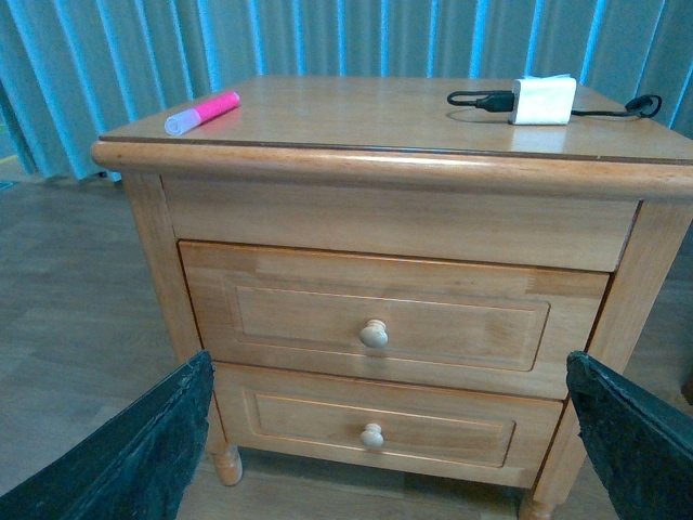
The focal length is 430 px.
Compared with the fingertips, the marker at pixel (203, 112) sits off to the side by 5 inches to the left.
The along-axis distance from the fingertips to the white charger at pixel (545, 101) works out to 12 inches.
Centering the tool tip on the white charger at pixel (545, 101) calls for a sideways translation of 6 inches to the right.
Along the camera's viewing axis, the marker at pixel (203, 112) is 15 inches out.
